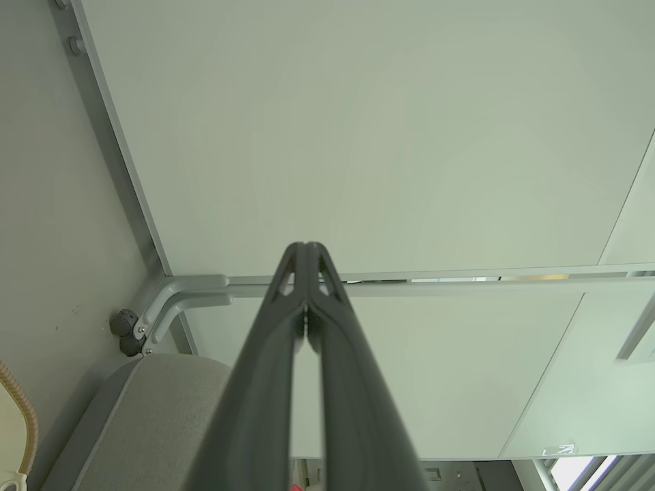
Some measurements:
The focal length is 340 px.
Q1. Which is farther from the spot the photo was taken from, the spot at pixel (x=28, y=462) or the spot at pixel (x=361, y=283)?
A1. As for the spot at pixel (x=28, y=462) and the spot at pixel (x=361, y=283), the farther away is the spot at pixel (x=361, y=283).

Q2. From the viewpoint of this shot, is the spot at pixel (x=553, y=454) under 2m away?
A2. Yes

Q3. The spot at pixel (x=49, y=280) is how far from the camera? [m]
A3. The spot at pixel (x=49, y=280) sits 0.567m from the camera.

